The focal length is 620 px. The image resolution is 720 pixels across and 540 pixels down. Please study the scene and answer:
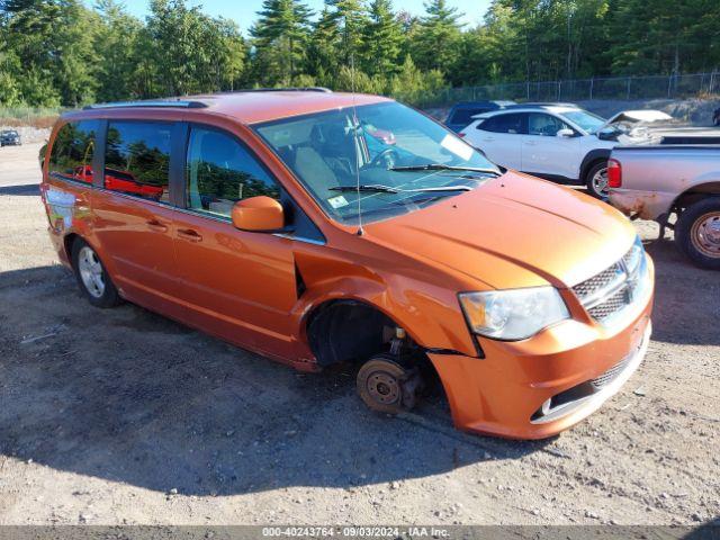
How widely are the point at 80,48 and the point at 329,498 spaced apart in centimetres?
8357

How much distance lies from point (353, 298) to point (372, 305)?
134 millimetres

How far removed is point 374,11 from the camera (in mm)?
61125

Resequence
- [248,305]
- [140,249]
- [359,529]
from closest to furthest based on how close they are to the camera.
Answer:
1. [359,529]
2. [248,305]
3. [140,249]

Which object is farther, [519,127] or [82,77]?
[82,77]

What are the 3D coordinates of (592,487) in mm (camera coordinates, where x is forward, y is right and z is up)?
(2971, 1122, -1051)

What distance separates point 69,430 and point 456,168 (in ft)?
10.0

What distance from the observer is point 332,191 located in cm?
371

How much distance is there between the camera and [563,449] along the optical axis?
10.7 ft

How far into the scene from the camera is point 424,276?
3117 millimetres

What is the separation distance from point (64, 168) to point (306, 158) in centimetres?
314

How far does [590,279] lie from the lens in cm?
317

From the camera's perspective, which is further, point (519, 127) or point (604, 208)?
point (519, 127)

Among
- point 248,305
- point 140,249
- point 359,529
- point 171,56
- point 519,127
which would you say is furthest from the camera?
point 171,56

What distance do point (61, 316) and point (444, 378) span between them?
418 cm

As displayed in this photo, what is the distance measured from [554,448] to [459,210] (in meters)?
1.43

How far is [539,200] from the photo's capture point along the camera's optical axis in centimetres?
398

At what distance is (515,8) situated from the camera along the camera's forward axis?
191 feet

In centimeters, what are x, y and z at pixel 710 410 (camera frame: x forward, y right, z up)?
(354, 201, -81)

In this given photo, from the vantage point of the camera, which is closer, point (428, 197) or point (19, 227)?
point (428, 197)

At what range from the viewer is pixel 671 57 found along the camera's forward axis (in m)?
46.6

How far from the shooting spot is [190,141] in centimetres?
427

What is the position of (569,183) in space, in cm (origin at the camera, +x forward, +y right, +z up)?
(1116, 381, 156)
